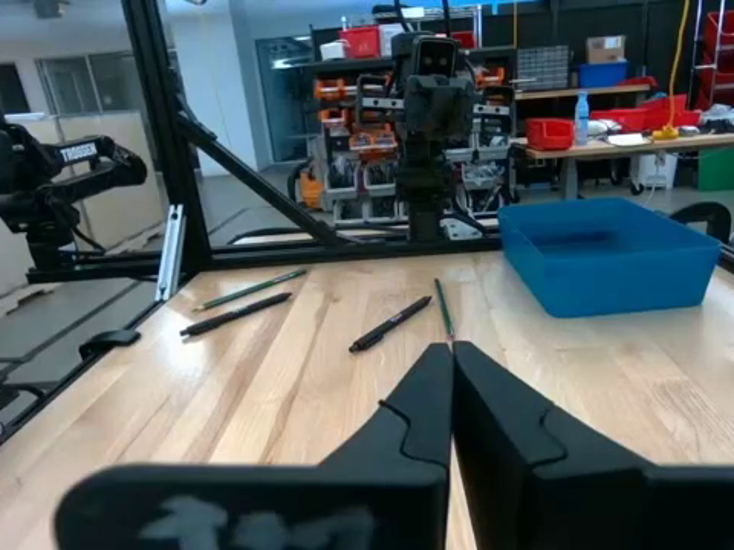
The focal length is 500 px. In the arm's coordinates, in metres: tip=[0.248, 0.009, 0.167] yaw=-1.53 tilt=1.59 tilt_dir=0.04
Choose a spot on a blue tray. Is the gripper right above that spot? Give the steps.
Blue tray: at (575, 262)
Spot straight below the gripper: below the picture
Gap right in the picture ≈ 0.154 m
Gap up in the picture ≈ 0.373 m
Picture right, in the arm's axes = (cos(yaw), sin(yaw)) = (cos(-1.53), sin(-1.53)) = (0.041, -0.999)
Picture up, in the arm's axes = (-sin(yaw), cos(yaw)) = (0.999, 0.041)
Move = gap right × picture right + gap up × picture up = 0.154 × (0.041, -0.999) + 0.373 × (0.999, 0.041) = (0.379, -0.139) m
Target = tip + move = (0.248, 0.009) + (0.379, -0.139) = (0.627, -0.130) m
Distance to move = √(0.379² + (-0.139)²) = 0.404 m
Lined up (within 0.02 m)? 0.404 ≥ 0.02, so no
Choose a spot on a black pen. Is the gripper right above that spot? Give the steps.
Black pen: at (375, 335)
Spot straight below the gripper: below the picture
Gap right in the picture ≈ -0.052 m
Gap up in the picture ≈ 0.361 m
Picture right, in the arm's axes = (cos(yaw), sin(yaw)) = (cos(-1.53), sin(-1.53)) = (0.041, -0.999)
Picture up, in the arm's axes = (-sin(yaw), cos(yaw)) = (0.999, 0.041)
Move = gap right × picture right + gap up × picture up = -0.052 × (0.041, -0.999) + 0.361 × (0.999, 0.041) = (0.359, 0.067) m
Target = tip + move = (0.248, 0.009) + (0.359, 0.067) = (0.607, 0.076) m
Distance to move = √(0.359² + 0.067²) = 0.365 m
Lined up (within 0.02 m)? 0.365 ≥ 0.02, so no
